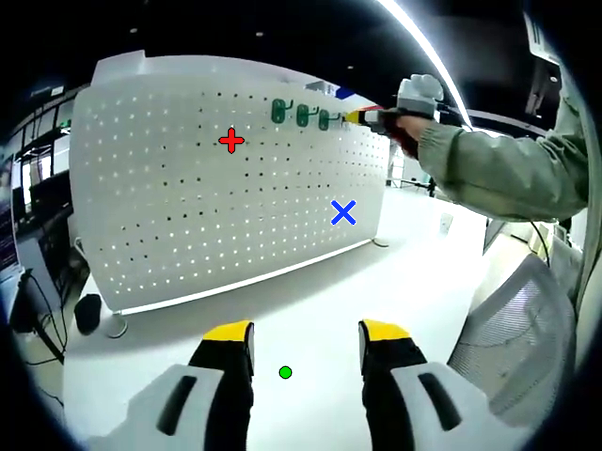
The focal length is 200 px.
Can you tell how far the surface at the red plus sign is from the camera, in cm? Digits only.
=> 26.2
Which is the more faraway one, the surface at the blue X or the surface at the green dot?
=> surface at the blue X
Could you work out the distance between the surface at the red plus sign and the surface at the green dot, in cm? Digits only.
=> 32.7
